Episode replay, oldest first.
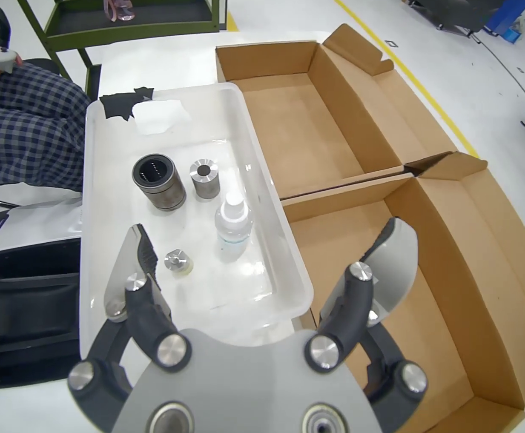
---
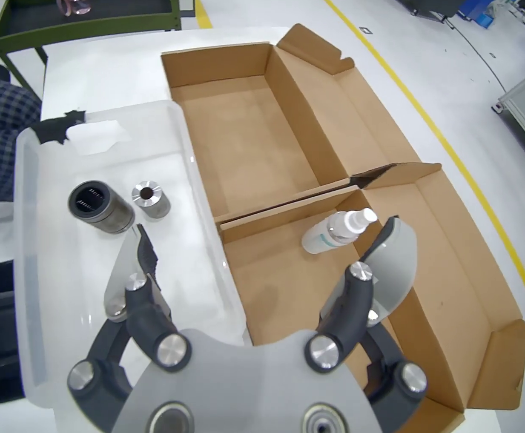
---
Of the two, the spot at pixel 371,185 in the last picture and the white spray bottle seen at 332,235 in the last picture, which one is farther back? The spot at pixel 371,185 in the last picture is more distant.
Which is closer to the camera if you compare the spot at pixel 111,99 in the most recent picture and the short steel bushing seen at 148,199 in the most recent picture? The short steel bushing seen at 148,199 in the most recent picture is in front.
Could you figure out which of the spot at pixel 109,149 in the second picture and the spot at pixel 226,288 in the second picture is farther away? It's the spot at pixel 109,149 in the second picture.
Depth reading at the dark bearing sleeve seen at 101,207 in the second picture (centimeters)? It's 23.0 centimetres away.
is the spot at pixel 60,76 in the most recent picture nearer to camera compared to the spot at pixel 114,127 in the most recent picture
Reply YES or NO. NO
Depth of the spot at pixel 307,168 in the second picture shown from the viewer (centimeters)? It's 37.3 centimetres away.
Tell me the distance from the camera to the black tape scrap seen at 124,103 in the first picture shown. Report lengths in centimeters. Depth: 24.8 centimetres.
